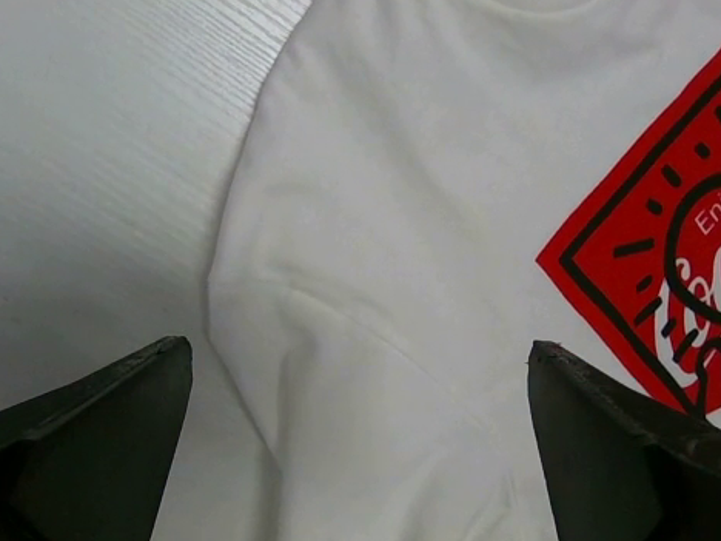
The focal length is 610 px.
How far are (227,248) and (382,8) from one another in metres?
0.119

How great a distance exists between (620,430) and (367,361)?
0.647 feet

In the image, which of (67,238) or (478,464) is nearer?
(67,238)

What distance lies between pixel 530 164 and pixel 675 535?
0.233 meters

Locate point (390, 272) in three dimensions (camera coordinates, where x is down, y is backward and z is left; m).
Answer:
(0.001, -0.276, -0.014)

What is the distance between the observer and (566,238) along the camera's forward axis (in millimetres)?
300

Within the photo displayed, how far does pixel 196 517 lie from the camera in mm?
274

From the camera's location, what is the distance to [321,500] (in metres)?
0.289

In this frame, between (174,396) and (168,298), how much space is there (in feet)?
0.385

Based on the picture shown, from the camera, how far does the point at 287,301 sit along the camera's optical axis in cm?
26.5

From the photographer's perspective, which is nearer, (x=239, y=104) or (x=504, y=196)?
(x=239, y=104)

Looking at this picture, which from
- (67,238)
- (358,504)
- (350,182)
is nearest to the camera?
(67,238)

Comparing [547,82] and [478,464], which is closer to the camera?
[547,82]

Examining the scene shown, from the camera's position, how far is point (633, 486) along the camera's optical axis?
0.085 metres

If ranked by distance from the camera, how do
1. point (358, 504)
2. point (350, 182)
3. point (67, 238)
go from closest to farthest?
point (67, 238)
point (350, 182)
point (358, 504)

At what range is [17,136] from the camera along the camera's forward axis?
0.740 ft

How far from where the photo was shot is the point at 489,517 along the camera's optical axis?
321 millimetres

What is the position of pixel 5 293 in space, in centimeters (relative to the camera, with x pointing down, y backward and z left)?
(0.9, -23.4, 13.6)

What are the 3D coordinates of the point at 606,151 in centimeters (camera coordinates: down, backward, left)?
(-5.9, -29.6, -12.2)

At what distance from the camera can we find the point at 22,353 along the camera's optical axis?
240 millimetres

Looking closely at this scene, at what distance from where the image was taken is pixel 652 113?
0.984 ft

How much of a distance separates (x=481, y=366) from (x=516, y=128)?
11.6cm

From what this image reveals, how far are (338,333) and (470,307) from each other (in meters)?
0.066
